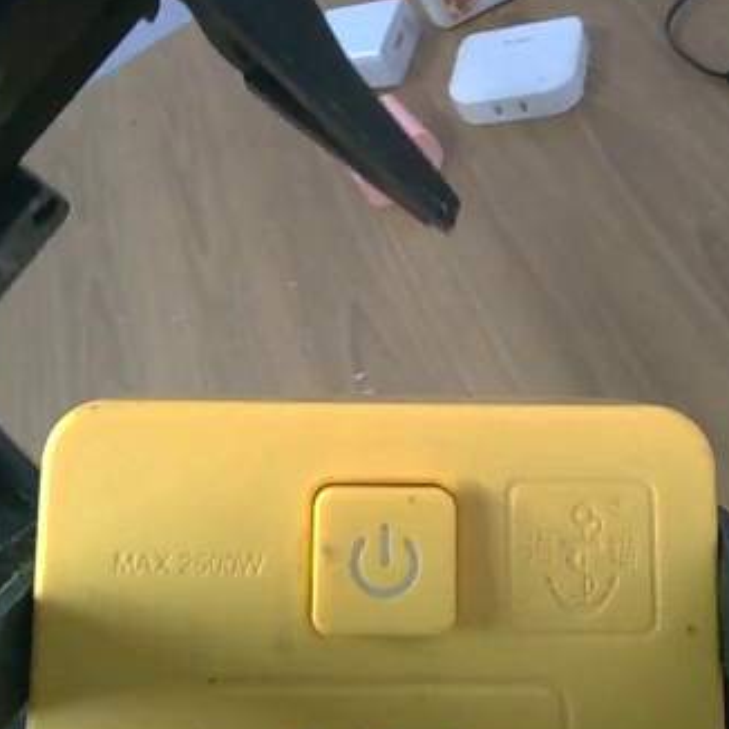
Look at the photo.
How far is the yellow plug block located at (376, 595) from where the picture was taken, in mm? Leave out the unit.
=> 72
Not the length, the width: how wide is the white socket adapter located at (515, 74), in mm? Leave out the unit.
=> 68
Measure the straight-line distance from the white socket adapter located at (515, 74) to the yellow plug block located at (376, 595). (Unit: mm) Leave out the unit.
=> 379
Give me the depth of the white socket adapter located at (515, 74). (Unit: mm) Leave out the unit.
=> 426
